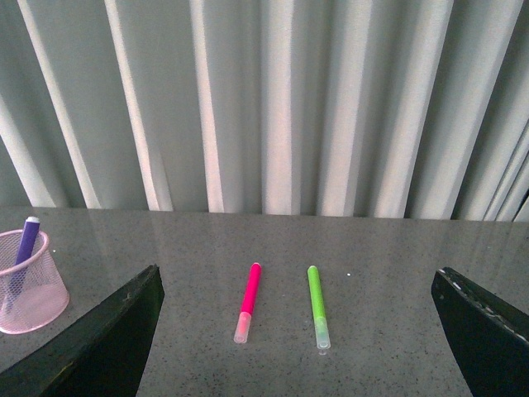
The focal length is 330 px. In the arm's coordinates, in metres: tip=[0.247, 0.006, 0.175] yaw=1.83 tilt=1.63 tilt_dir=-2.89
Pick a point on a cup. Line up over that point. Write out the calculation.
Cup: pixel (30, 283)
Where the gripper would land: below the image
Offset right in the image ≈ -0.287 m
Offset up in the image ≈ 0.219 m
Image right, in the arm's axes = (cos(yaw), sin(yaw)) = (cos(1.83), sin(1.83)) = (-0.256, 0.967)
Image up, in the arm's axes = (-sin(yaw), cos(yaw)) = (-0.967, -0.256)
Move = offset right × image right + offset up × image up = -0.287 × (-0.256, 0.967) + 0.219 × (-0.967, -0.256) = (-0.138, -0.334) m
Goal = tip + move = (0.247, 0.006) + (-0.138, -0.334) = (0.109, -0.328) m
Distance to move = √((-0.138)² + (-0.334)²) = 0.361 m
Lined up already (within 0.02 m)? 0.361 ≥ 0.02, so no
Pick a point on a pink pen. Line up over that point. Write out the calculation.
Pink pen: pixel (248, 300)
Where the gripper would land: below the image
Offset right in the image ≈ -0.036 m
Offset up in the image ≈ 0.252 m
Image right, in the arm's axes = (cos(yaw), sin(yaw)) = (cos(1.83), sin(1.83)) = (-0.256, 0.967)
Image up, in the arm's axes = (-sin(yaw), cos(yaw)) = (-0.967, -0.256)
Move = offset right × image right + offset up × image up = -0.036 × (-0.256, 0.967) + 0.252 × (-0.967, -0.256) = (-0.234, -0.099) m
Goal = tip + move = (0.247, 0.006) + (-0.234, -0.099) = (0.013, -0.093) m
Distance to move = √((-0.234)² + (-0.099)²) = 0.254 m
Lined up already (within 0.02 m)? 0.254 ≥ 0.02, so no
